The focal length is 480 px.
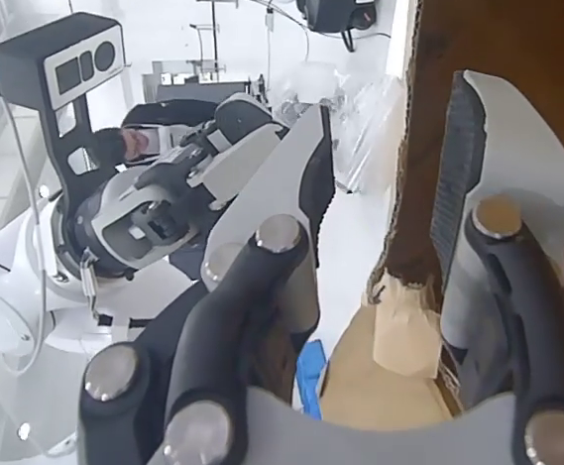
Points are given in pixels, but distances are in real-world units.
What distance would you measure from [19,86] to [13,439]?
23.377ft

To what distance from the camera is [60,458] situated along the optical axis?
62.9 centimetres

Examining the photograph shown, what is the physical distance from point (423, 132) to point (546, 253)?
6.03 inches

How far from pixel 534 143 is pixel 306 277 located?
0.175 feet

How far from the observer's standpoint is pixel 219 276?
0.290 ft

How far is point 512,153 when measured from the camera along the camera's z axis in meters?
0.090

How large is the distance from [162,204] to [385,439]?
216 millimetres

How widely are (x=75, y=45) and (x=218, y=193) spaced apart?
113 mm

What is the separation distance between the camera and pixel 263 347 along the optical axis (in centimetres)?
8.0

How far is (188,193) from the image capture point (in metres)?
0.259

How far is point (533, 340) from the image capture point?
6.7cm

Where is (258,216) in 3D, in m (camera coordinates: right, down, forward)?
(-0.005, -0.003, 0.098)

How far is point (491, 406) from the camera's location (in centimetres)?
6.5

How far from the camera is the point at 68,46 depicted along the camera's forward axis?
266mm

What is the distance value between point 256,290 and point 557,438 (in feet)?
0.156

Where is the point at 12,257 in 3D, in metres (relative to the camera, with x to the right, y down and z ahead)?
(-0.173, 0.013, 0.359)

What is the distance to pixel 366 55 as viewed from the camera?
234.9cm

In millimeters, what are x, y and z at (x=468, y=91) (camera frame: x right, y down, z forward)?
(44, -33, 107)
